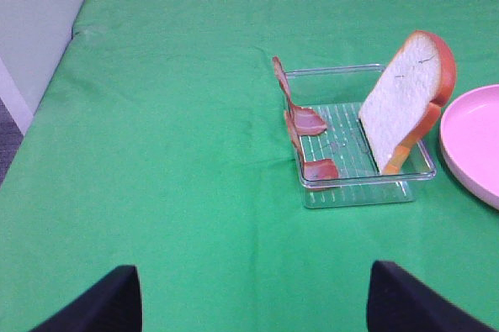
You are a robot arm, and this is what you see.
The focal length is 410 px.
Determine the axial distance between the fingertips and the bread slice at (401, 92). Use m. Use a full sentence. To be level with the bread slice at (401, 92), the gripper must still advance 0.343 m.
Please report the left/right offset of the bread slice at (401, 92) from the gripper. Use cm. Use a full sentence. The lateral offset of the bread slice at (401, 92) from the gripper fingertips is 16.3 cm to the right.
